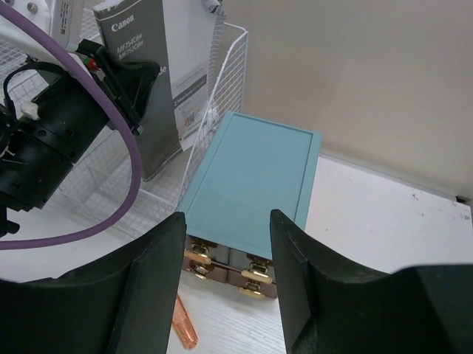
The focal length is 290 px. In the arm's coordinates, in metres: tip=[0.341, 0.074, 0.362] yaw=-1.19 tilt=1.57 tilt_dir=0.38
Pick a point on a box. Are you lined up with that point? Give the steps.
Box: pixel (256, 169)
Where the gripper would land, going straight down: (218, 347)
Error right in the image ≈ 0.045 m
Error up in the image ≈ 0.198 m
Image right, in the arm's axes = (cos(yaw), sin(yaw)) = (cos(-1.19), sin(-1.19)) = (0.372, -0.928)
Image up, in the arm's axes = (-sin(yaw), cos(yaw)) = (0.928, 0.372)
Move = error right × image right + error up × image up = 0.045 × (0.372, -0.928) + 0.198 × (0.928, 0.372) = (0.200, 0.032) m
Target = tip + move = (0.341, 0.074) + (0.200, 0.032) = (0.541, 0.106) m
Length of the move = √(0.200² + 0.032²) = 0.203 m
Lined up (within 0.02 m)? 0.203 ≥ 0.02, so no
